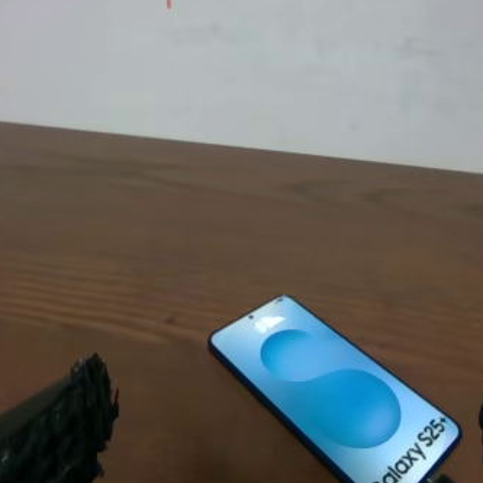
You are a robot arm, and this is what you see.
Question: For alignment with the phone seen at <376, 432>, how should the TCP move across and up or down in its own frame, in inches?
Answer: Right 1.8 inches, then down 5.8 inches

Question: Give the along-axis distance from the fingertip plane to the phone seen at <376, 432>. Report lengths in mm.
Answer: 118 millimeters

